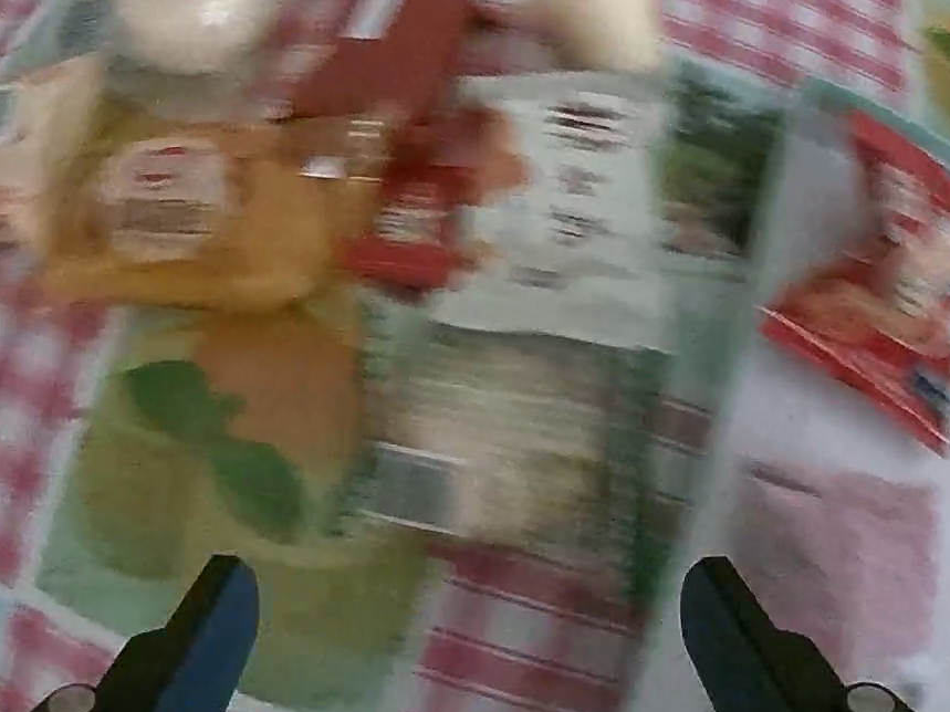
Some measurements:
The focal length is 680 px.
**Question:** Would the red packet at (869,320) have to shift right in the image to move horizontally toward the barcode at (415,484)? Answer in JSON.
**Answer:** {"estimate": "no"}

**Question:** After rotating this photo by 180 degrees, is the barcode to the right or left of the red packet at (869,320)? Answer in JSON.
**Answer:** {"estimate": "right"}

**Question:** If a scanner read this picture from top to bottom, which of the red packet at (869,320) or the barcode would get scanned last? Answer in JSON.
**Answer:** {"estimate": "the barcode"}

